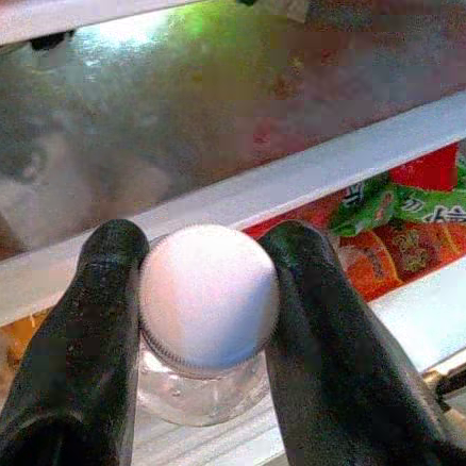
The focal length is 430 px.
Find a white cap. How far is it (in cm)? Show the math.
Location: (209, 287)
Endpoints: (209, 225), (209, 375)
Size in the image = 375 − 225 = 150 px
True size ≈ 2.9 cm
Distance = focal length × true size / size in the image = 430 × 2.9 / 150 = 8.3 cm
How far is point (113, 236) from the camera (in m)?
0.090
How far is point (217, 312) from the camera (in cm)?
8.0
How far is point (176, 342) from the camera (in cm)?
7.8
